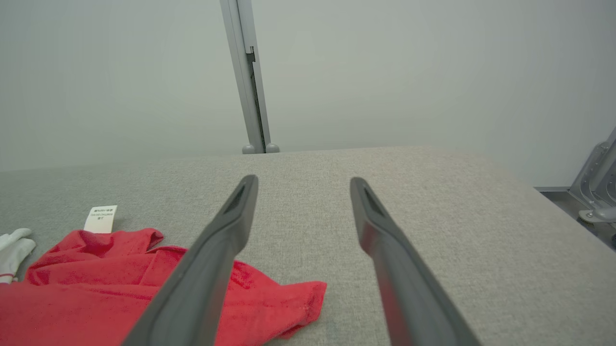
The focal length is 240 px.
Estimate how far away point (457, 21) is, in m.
0.506
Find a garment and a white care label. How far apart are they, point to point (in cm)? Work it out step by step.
Garment: at (82, 297), depth ≈ 15.6 cm
White care label: at (99, 221), depth ≈ 23.5 cm
Offset across the image ≈ 6.6 cm
Depth offset = 23.5 - 15.6 = 7.9 cm
Straight-line distance = √(offset across the image² + depth offset²) = √(6.6² + 7.9²) = 10.3 cm
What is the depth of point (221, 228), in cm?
7.7
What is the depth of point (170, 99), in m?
0.614
